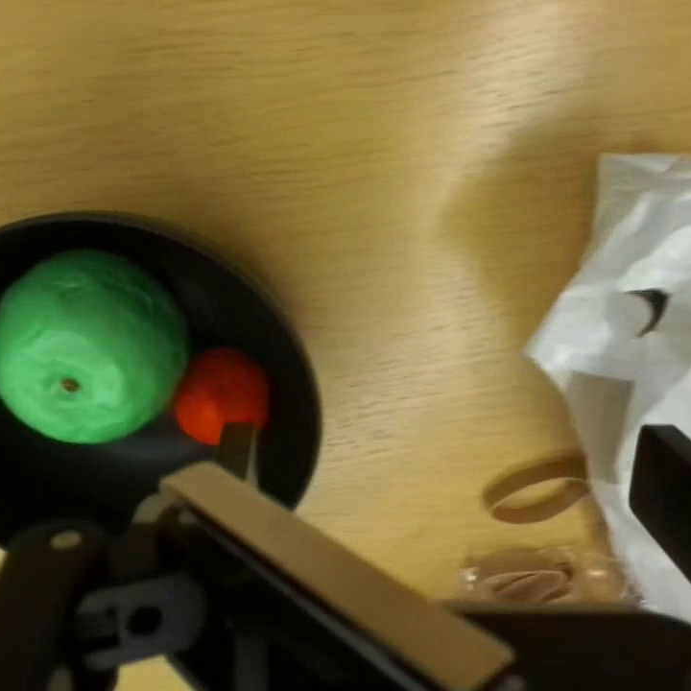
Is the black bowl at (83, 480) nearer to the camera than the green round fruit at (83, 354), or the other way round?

green round fruit

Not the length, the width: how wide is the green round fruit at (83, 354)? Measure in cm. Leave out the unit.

7.5

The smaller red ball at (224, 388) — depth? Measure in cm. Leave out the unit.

29.7

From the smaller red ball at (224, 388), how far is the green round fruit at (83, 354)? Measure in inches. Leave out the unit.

2.4

